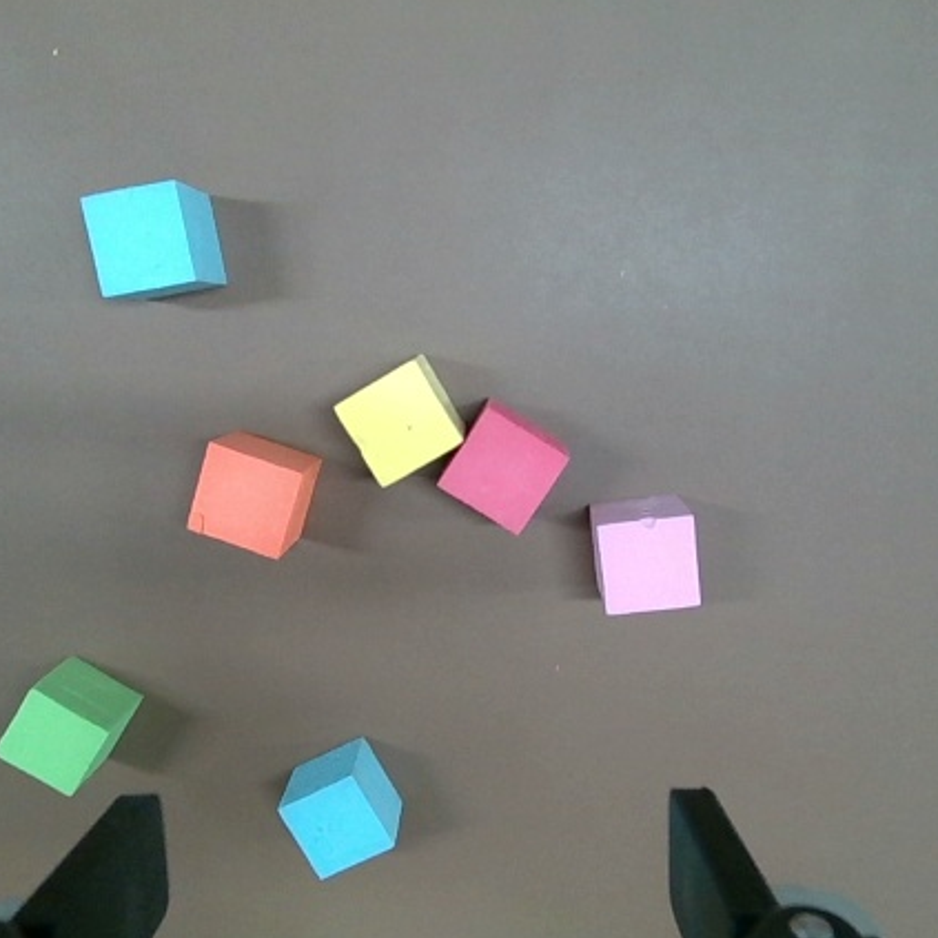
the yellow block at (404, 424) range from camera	52 cm
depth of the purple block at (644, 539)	53 cm
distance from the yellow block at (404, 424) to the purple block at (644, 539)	16 cm
